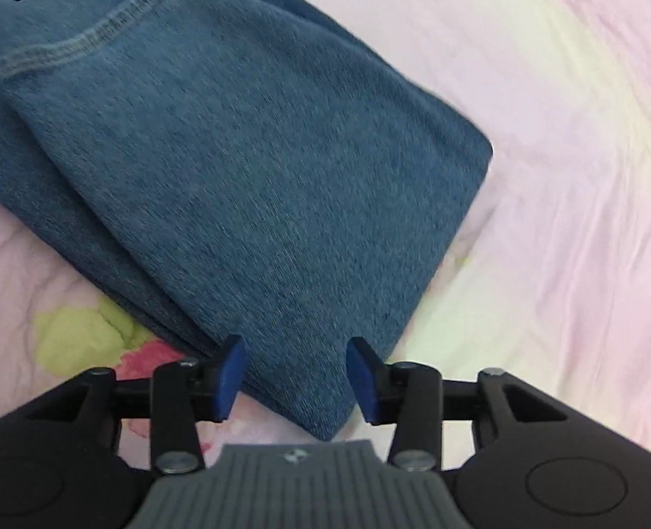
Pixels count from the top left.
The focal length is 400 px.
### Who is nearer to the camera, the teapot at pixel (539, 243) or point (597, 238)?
I can't spot any teapot.

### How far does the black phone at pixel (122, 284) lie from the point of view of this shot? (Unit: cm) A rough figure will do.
I can't find the black phone in this picture.

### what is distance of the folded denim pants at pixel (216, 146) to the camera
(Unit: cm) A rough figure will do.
It's roughly 21 centimeters from the lens.

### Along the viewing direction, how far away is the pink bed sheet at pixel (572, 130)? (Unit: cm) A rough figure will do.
It's 32 centimeters away.

